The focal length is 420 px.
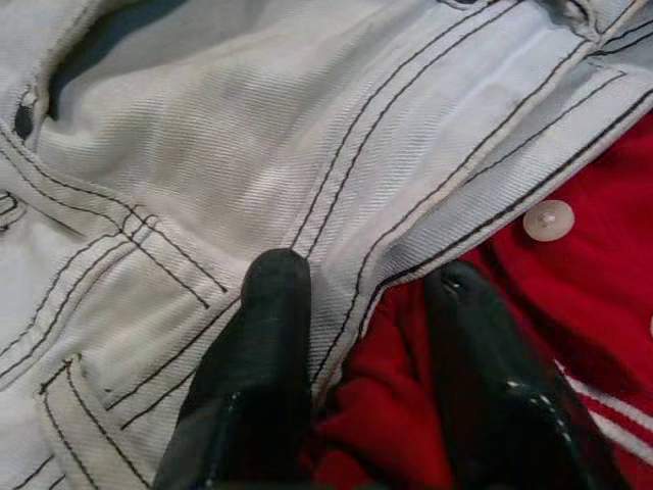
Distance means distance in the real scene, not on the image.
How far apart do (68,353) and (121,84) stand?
80 mm

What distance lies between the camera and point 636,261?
8.7 cm

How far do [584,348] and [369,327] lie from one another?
4.3 centimetres

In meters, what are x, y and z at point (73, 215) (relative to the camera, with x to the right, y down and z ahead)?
(-0.077, -0.009, 0.124)

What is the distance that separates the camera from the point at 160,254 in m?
0.109

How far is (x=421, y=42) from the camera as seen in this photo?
0.356ft

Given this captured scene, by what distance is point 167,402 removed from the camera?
90mm

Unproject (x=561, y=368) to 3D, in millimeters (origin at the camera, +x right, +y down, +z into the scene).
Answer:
(48, 25, 85)

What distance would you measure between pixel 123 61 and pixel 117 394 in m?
0.098

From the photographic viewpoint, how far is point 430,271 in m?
0.088

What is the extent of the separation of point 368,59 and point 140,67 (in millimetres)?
72

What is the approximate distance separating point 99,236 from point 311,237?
0.214 feet

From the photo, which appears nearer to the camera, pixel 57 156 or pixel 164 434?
pixel 164 434

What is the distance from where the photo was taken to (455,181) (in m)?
0.089

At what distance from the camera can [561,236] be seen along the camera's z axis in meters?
0.093

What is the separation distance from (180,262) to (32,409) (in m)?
0.046

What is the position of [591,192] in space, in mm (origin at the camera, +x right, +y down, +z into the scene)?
(61, -12, 96)

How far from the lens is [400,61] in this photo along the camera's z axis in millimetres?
107

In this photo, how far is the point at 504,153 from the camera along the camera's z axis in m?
0.095
